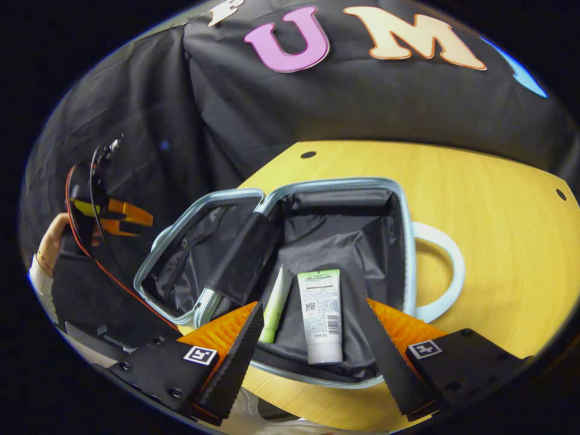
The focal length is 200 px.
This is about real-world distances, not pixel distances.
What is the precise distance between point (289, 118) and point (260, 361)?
0.755 metres

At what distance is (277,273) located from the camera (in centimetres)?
28.2

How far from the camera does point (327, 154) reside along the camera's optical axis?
57.1 cm

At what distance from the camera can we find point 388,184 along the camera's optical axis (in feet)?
0.871

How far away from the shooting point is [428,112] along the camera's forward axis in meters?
0.374

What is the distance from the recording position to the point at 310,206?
0.342 meters

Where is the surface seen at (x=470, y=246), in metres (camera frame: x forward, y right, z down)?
(0.207, 0.286, 0.050)

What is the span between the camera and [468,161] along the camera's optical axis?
34.6 centimetres

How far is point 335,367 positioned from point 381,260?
172mm

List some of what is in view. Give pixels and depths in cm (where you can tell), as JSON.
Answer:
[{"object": "tabletop", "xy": [502, 199]}, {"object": "slim green tube", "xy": [277, 305], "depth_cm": 23.0}, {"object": "white tube", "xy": [319, 314], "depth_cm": 19.8}]

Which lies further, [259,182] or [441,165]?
[259,182]

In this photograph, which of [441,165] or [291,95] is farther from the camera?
[291,95]

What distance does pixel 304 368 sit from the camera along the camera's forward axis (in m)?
0.149

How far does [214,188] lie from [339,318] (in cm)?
87.2

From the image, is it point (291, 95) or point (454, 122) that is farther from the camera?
point (291, 95)

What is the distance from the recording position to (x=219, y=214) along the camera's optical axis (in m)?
0.397

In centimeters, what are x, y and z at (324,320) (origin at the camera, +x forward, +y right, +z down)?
(18.9, 3.7, 13.2)

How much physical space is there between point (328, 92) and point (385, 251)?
555 millimetres
